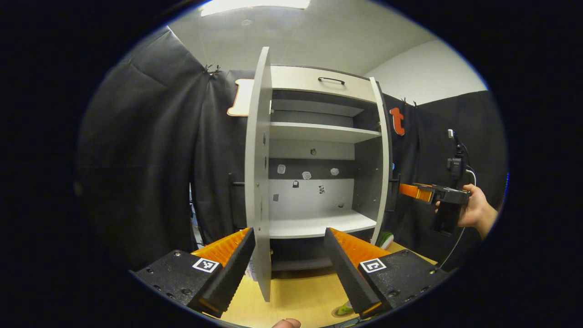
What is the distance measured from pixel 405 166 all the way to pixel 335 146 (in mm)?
654

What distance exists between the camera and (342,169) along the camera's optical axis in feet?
2.542

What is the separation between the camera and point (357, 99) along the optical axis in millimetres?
499

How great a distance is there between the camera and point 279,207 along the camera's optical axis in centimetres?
72.2

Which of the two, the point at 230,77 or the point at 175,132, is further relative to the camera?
the point at 230,77

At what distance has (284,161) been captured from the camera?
0.728 meters

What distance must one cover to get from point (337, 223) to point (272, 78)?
736 mm

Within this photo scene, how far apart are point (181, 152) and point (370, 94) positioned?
3.041 ft

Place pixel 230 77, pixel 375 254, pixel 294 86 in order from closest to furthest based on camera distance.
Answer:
1. pixel 375 254
2. pixel 294 86
3. pixel 230 77

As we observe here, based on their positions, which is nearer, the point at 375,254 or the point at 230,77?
the point at 375,254

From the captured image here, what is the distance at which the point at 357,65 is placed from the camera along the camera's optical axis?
57.15 inches

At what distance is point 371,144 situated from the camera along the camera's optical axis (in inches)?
24.08

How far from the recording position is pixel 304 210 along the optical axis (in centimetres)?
74.1

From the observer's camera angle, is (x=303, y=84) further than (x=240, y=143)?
No

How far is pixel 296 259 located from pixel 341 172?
1.846 feet

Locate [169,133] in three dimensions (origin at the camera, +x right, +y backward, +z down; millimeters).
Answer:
(-525, -451, -158)

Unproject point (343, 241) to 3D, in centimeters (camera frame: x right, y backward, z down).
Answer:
(4.9, -11.3, 8.0)

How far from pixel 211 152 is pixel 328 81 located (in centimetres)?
72.2

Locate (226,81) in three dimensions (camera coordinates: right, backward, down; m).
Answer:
(-0.419, -0.733, -0.623)

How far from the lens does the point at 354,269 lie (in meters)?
0.065

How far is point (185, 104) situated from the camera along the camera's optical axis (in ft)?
1.738

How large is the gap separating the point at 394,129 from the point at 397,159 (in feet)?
0.823

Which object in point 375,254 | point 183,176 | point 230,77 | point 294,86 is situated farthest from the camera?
point 230,77
